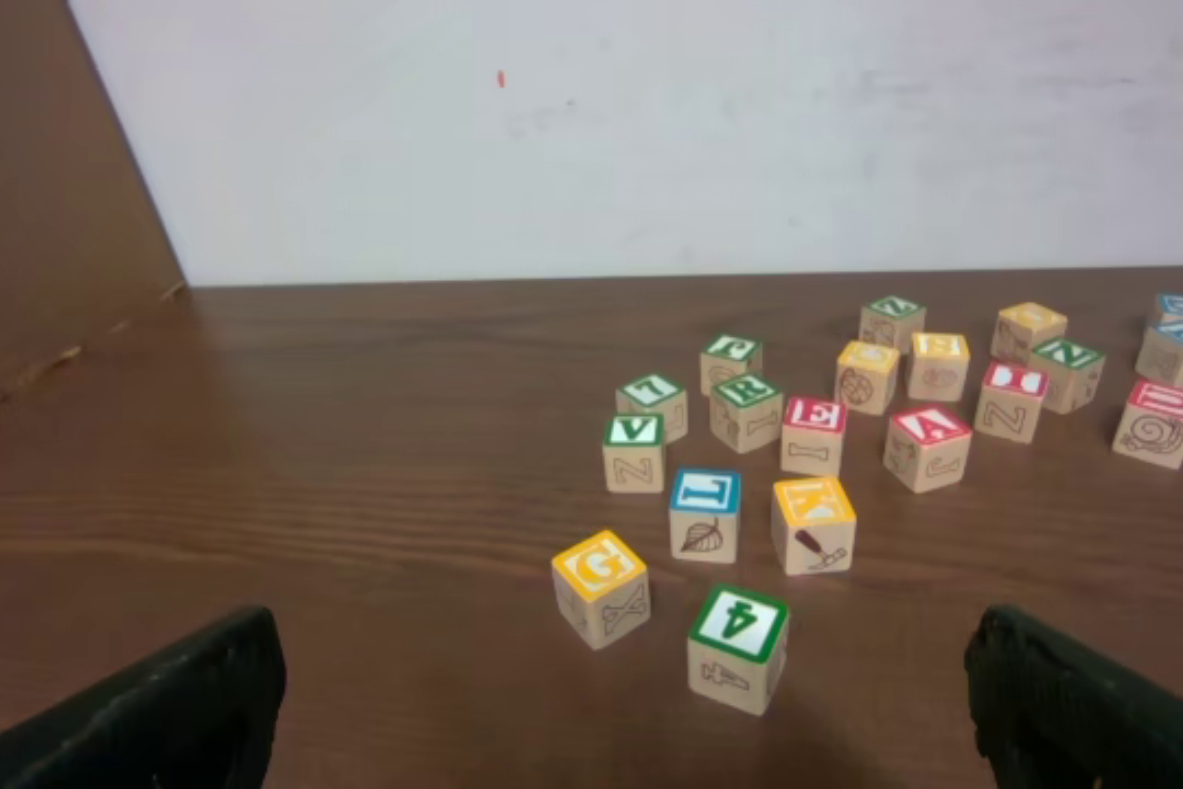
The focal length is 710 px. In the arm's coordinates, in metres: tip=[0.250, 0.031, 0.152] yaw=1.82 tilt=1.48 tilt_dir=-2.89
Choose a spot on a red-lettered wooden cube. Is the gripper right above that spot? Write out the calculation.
Red-lettered wooden cube: pixel (1162, 417)
Going straight down, the gripper lands: below the picture
Gap right in the picture ≈ 0.260 m
Gap up in the picture ≈ 0.227 m
Picture right, in the arm's axes = (cos(yaw), sin(yaw)) = (cos(1.82), sin(1.82)) = (-0.247, 0.969)
Picture up, in the arm's axes = (-sin(yaw), cos(yaw)) = (-0.969, -0.247)
Move = gap right · picture right + gap up · picture up = 0.260 · (-0.247, 0.969) + 0.227 · (-0.969, -0.247) = (-0.284, 0.196) m
New position = tip + move = (0.250, 0.031) + (-0.284, 0.196) = (-0.034, 0.227) m
Length of the move = √((-0.284)² + 0.196²) = 0.345 m
Lined up (within 0.02 m)? 0.345 ≥ 0.02, so no
